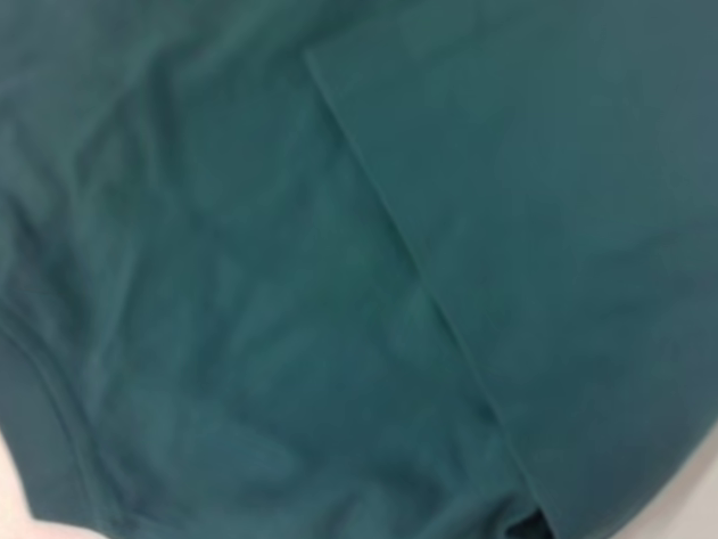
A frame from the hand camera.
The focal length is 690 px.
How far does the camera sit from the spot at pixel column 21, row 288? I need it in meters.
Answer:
0.233 meters
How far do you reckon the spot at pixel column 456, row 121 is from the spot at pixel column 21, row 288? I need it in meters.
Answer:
0.154 meters
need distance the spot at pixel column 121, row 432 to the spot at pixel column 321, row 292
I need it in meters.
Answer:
0.075 meters
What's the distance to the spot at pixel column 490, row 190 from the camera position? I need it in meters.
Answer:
0.216 meters
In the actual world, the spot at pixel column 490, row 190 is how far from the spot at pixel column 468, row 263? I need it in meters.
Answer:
0.025 meters
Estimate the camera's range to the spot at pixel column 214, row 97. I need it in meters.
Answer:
0.241 meters
